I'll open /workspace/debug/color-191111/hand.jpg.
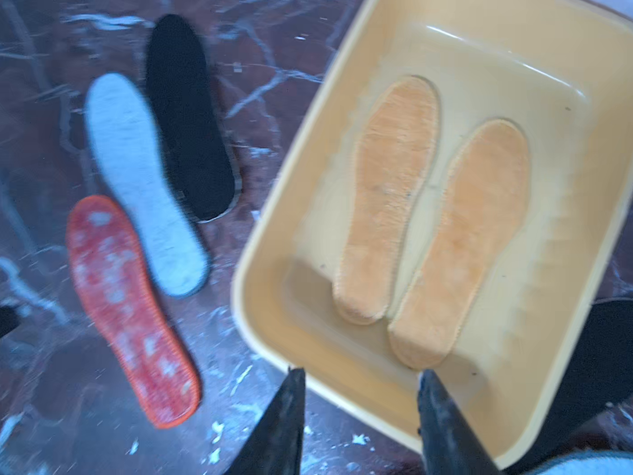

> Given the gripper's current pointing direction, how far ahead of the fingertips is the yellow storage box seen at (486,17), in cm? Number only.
27.2
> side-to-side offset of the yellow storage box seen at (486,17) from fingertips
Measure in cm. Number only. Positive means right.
12.0
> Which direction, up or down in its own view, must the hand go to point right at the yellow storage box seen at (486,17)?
up
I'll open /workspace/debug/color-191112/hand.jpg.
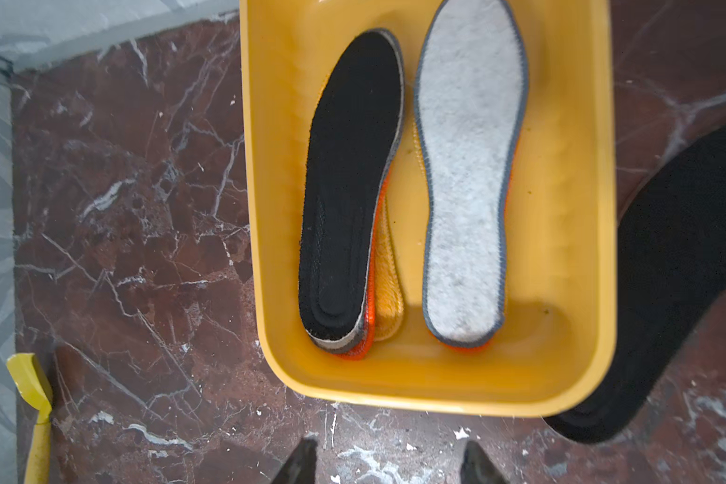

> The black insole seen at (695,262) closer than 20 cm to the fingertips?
No
